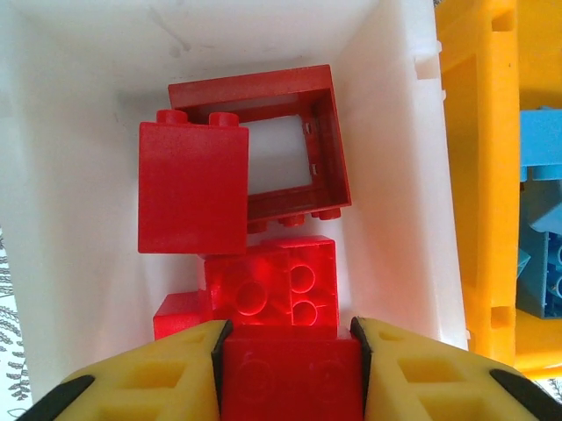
<question>Suppose a leash fixed at the camera lets a toy go as far as the red lego at (191,164) at most. Could the toy get to the blue lego at (539,282)?</question>
<answer>no</answer>
<question>Someone told to hand over the left one of the red lego at (191,164) and the blue lego at (539,282), as seen in this photo, gives the red lego at (191,164). Was that wrong?</question>
<answer>no</answer>
<question>Considering only the blue lego at (539,282) and the red lego at (191,164), is the red lego at (191,164) in the background or the foreground?</question>
<answer>the foreground</answer>
<question>If the blue lego at (539,282) were exchanged with the red lego at (191,164), would the blue lego at (539,282) have to travel rightward in the camera's view?</question>
<answer>no</answer>
<question>Taking the top-left corner as the origin, which would have the minimum y pixel coordinate, the red lego at (191,164) or the blue lego at (539,282)?</question>
<answer>the red lego</answer>
